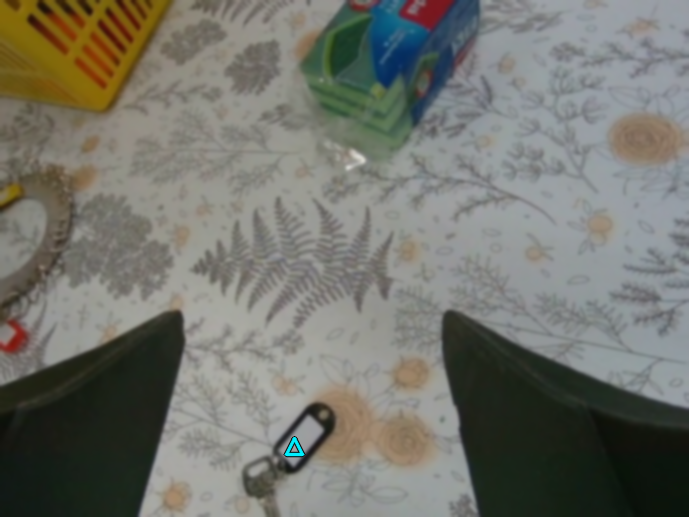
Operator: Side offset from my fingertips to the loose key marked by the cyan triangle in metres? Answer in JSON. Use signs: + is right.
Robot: {"right_m": -0.012}
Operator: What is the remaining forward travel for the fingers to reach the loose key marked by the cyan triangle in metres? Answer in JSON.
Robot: {"value_m": 0.014}
